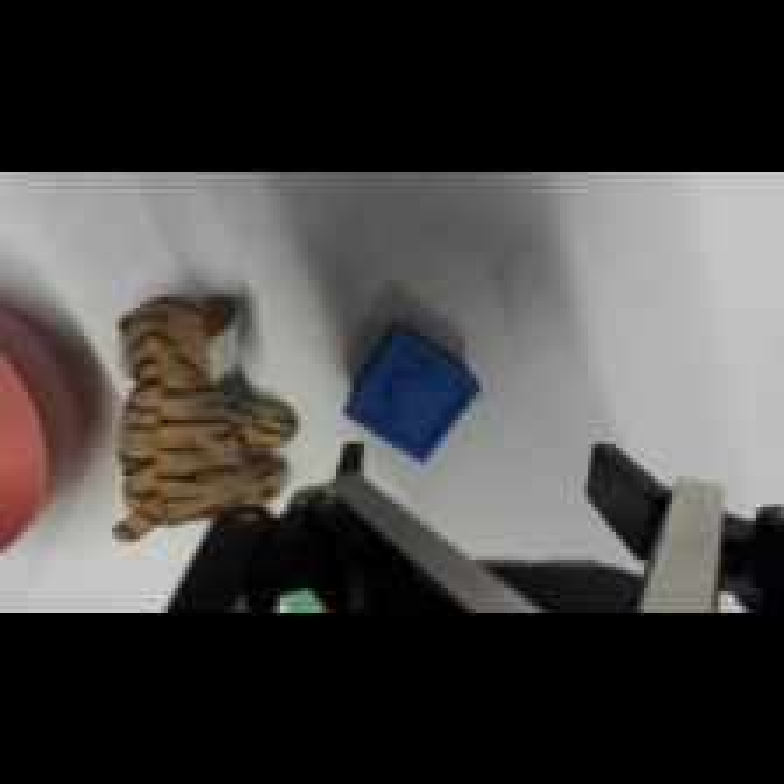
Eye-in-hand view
The span of the blue cube from edge to edge is 5.7 cm.
In camera coordinates, the blue cube has a depth of 22.7 cm.
